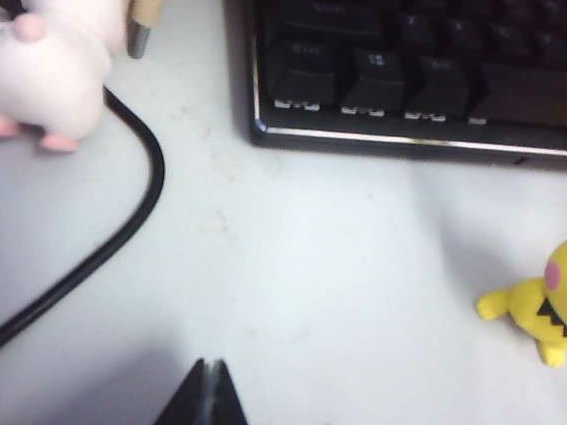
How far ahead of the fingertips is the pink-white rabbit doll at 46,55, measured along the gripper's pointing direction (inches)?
2.2 in
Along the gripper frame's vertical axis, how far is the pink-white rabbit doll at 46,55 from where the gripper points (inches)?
up by 2.0 in
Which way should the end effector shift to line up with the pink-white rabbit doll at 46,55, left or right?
left
